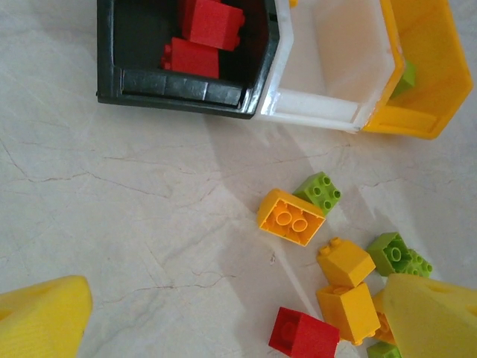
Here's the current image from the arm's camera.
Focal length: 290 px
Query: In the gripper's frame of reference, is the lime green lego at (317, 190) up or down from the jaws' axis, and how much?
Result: down 2.1 inches
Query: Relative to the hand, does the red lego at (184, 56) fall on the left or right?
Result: left
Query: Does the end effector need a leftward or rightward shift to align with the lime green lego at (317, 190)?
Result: right
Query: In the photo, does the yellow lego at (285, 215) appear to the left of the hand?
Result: no
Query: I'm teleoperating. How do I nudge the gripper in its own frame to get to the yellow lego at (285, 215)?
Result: right 1.7 inches, then down 2.4 inches, then forward 5.4 inches
